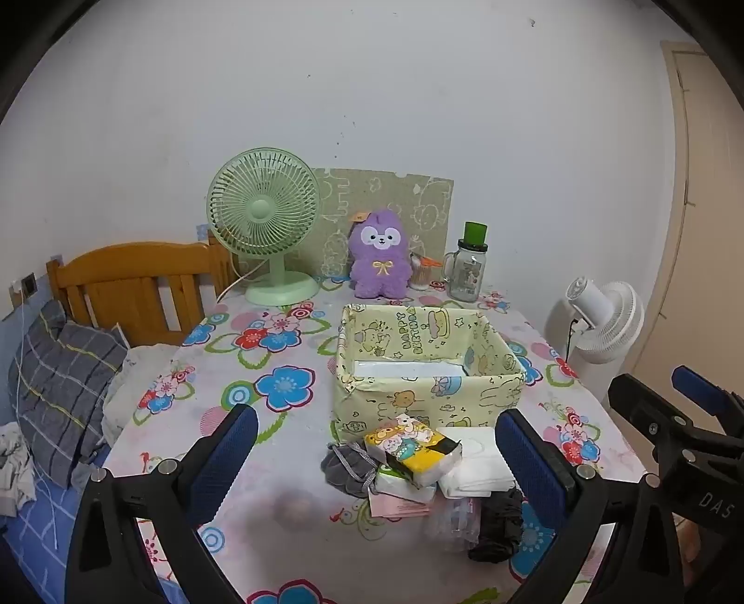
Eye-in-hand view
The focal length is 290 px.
nearer the camera, the purple plush or the yellow cartoon-print box at pixel <461, 336>: the yellow cartoon-print box
depth at the green desk fan: 428 millimeters
sensor-to-white cloth at pixel <481, 472> distance: 210 millimeters
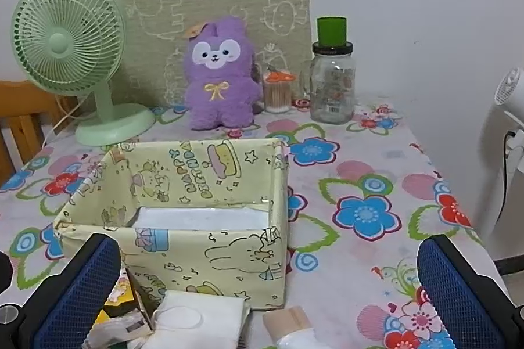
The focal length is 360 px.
nearer the camera, the yellow cartoon-print box or the white cloth at pixel <191, 344>: the white cloth
depth at the green desk fan: 482 millimeters
sensor-to-purple plush distance: 623 millimeters
